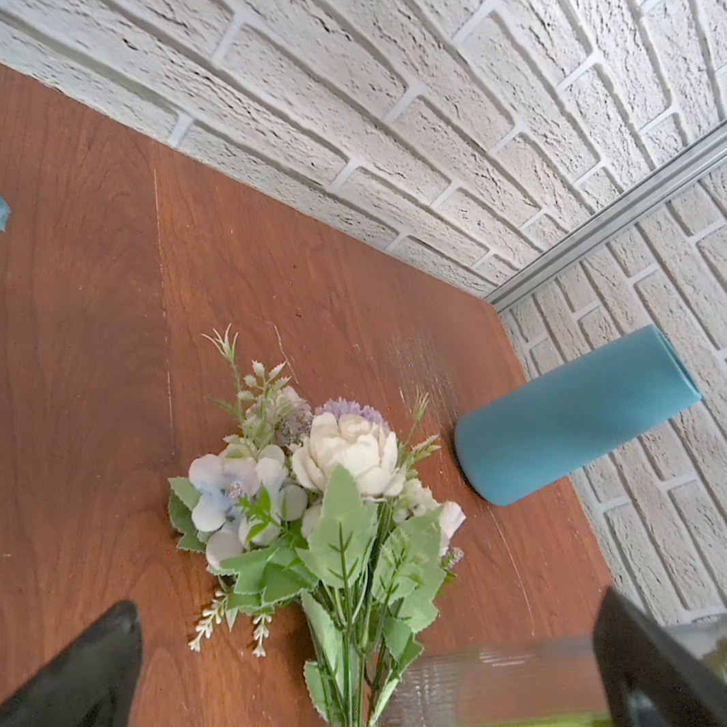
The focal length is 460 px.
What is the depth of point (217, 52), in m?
0.384
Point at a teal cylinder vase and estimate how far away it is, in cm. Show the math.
Position in the image: (585, 408)
Edge pixels: (463, 473), (679, 359)
Span in the image = √((679 - 463)² + (473 - 359)²) = 244 px
Real span ≈ 21.5 cm
Distance = focal length · real span / span in the image = 460 · 21.5 / 244 = 40.5 cm
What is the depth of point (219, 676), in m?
0.236
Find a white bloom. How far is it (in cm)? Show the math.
Position in the image: (348, 442)
Edge pixels: (296, 448), (396, 460)
Span in the image = √((396 - 296)² + (460 - 448)²) = 101 px
Real span ≈ 5.1 cm
Distance = focal length · real span / span in the image = 460 · 5.1 / 101 = 23.2 cm
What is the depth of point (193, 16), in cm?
35.8
